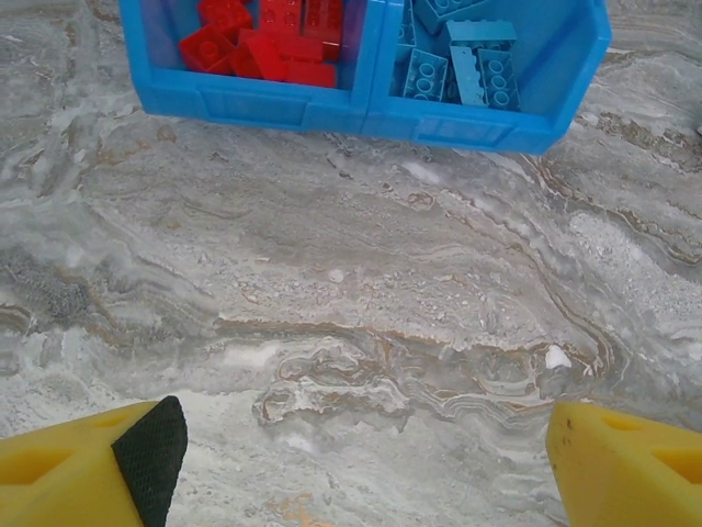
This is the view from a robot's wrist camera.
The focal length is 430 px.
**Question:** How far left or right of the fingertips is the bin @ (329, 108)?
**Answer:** Left 2.2 cm.

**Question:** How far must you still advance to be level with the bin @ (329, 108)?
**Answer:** 24.2 cm.

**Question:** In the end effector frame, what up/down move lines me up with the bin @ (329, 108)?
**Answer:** Up 4.1 cm.

